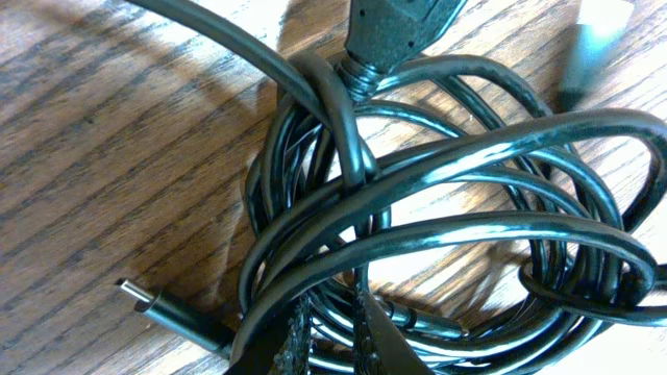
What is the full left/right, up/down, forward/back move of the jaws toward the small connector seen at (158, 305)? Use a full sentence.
Relative to the gripper's fingertips, the small connector seen at (158, 305) is positioned 1.7in left, 0.4in up and 0.4in back.
